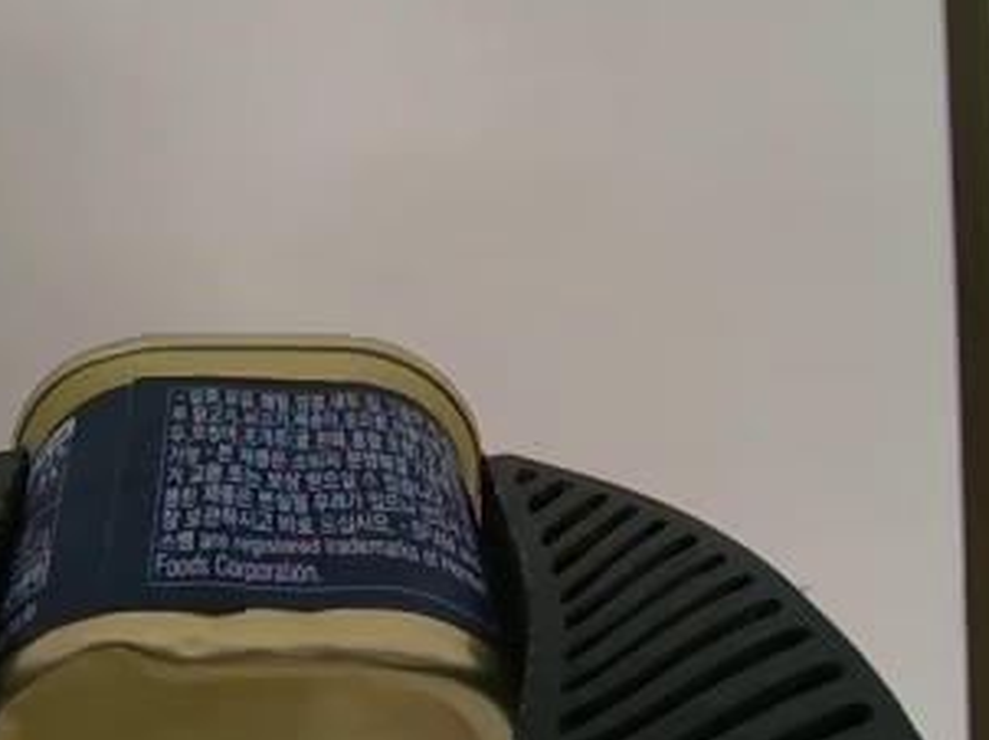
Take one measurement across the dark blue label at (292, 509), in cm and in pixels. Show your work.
Real size: about 3.8 cm
Edge pixels: (24, 517), (469, 505)
Apparent size = sqrt((469 - 24)^2 + (517 - 505)^2) = 445 px
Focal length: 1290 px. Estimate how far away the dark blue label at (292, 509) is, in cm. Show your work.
Distance from the camera = focal length * real size / apparent size = 1290 * 3.8 / 445 = 11.0 cm
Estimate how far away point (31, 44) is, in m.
0.265
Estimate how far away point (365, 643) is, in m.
0.096
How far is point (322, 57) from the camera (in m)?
0.287
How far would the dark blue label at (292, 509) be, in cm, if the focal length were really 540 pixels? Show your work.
Distance from the camera = focal length * real size / apparent size = 540 * 3.8 / 445 = 4.6 cm
